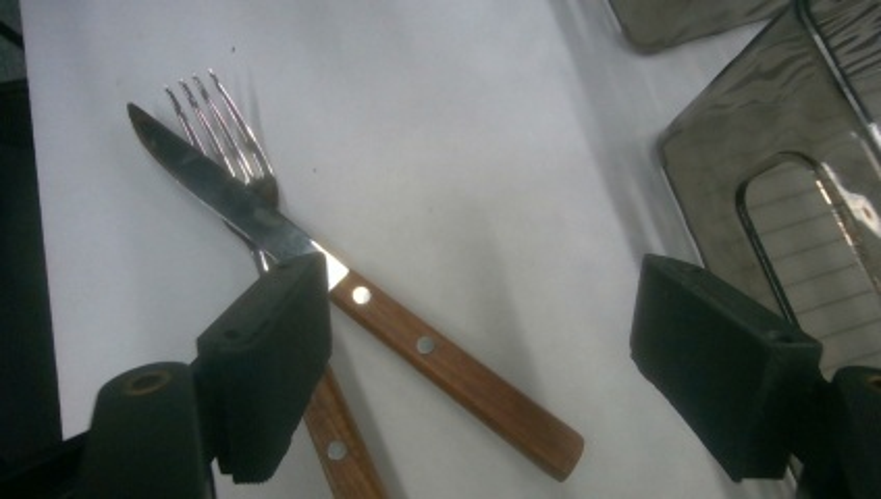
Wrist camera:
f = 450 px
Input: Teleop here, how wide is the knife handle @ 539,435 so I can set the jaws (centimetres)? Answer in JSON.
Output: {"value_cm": 1.4}
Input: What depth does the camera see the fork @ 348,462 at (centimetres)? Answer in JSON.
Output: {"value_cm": 14.3}
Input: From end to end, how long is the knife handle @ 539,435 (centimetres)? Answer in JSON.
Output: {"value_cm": 9.7}
